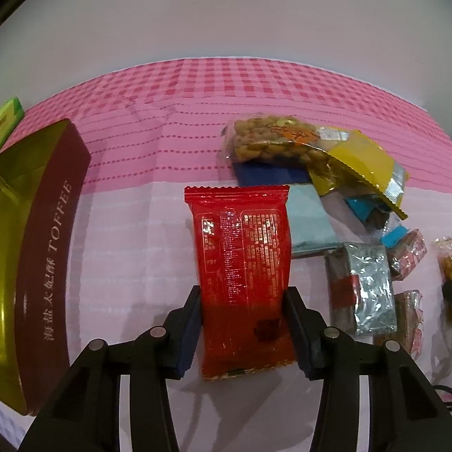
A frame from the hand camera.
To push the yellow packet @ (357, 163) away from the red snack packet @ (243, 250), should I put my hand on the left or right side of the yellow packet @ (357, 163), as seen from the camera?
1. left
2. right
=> 1
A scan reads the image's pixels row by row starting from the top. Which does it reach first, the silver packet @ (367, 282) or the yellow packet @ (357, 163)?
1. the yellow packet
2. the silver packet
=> 1
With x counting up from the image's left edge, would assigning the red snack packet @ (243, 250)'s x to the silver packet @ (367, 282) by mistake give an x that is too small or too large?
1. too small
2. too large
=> 1
